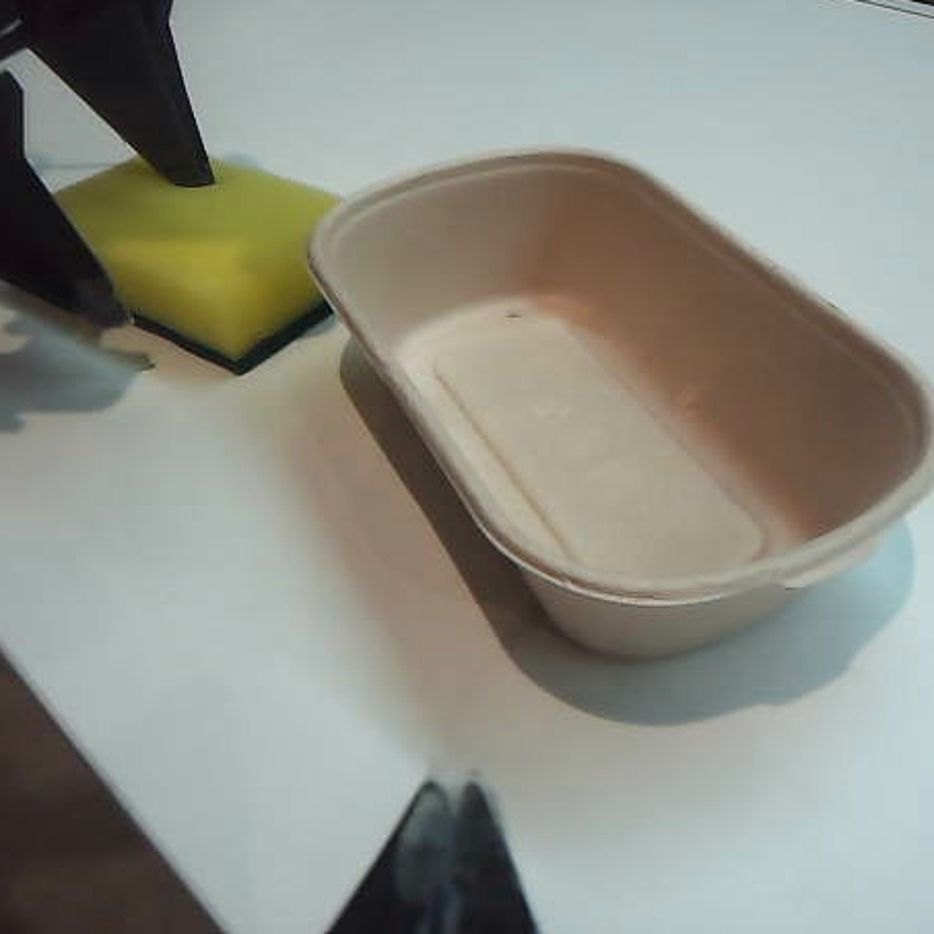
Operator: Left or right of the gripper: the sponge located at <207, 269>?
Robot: Left.
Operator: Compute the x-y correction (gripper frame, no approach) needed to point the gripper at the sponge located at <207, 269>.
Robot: 10.1 cm left, then 3.1 cm down.
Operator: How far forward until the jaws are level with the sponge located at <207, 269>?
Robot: 22.3 cm.
